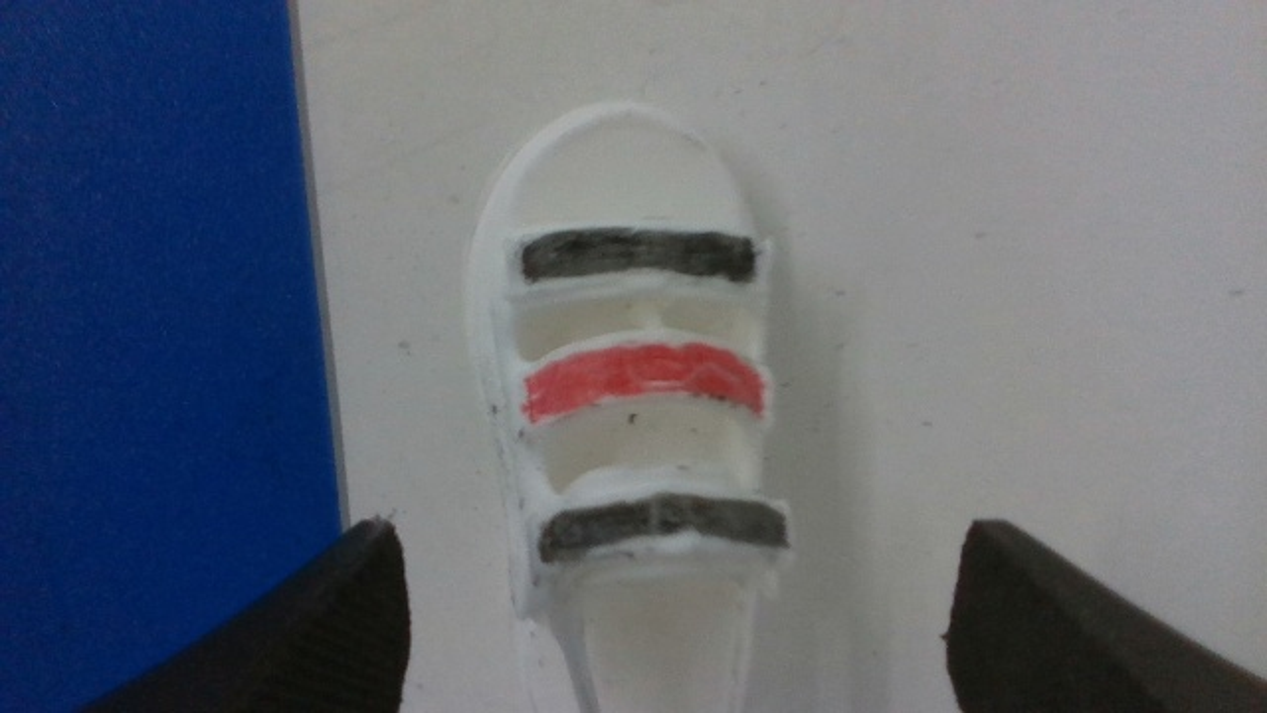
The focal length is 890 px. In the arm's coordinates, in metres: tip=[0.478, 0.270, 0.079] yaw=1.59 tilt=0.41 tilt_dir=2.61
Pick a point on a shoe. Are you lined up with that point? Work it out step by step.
Shoe: at (630, 387)
Where the gripper would land: (636, 562)
Error right in the picture ≈ 0.001 m
Error up in the picture ≈ 0.027 m
Picture right, in the arm's axes = (cos(yaw), sin(yaw)) = (cos(1.59), sin(1.59)) = (-0.019, 1.000)
Picture up, in the arm's axes = (-sin(yaw), cos(yaw)) = (-1.000, -0.019)
Move = error right × picture right + error up × picture up = 0.001 × (-0.019, 1.000) + 0.027 × (-1.000, -0.019) = (-0.027, 0.000) m
Goal = tip + move = (0.478, 0.270) + (-0.027, 0.000) = (0.451, 0.270) m
Length of the move = √((-0.027)² + 0.000²) = 0.027 m
Lined up (within 0.02 m)? 0.027 ≥ 0.02, so no
